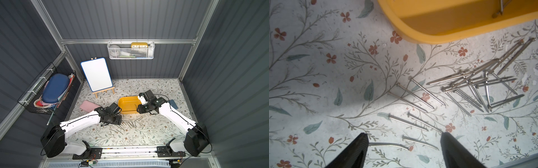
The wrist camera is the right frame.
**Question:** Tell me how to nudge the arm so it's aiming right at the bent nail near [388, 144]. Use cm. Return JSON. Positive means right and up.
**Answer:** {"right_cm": -2.6, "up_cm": -7.2}

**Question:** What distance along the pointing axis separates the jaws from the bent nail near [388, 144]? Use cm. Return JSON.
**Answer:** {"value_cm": 3.8}

